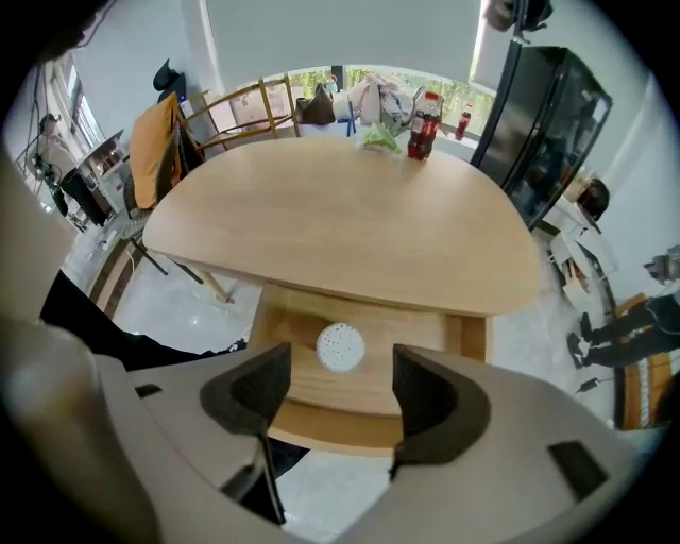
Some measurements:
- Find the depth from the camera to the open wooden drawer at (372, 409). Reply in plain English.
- About 20.4 centimetres from the camera.
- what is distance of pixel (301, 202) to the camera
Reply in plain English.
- Close to 24.8 centimetres.
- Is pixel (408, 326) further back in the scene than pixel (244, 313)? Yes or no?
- no
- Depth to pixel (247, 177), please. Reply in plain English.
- Depth: 30.9 centimetres.
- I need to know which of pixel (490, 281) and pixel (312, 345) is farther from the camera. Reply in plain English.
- Pixel (312, 345), I'd say.
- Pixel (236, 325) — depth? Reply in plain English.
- Close to 63.9 centimetres.
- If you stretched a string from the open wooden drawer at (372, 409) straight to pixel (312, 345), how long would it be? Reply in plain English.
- Around 14.5 centimetres.
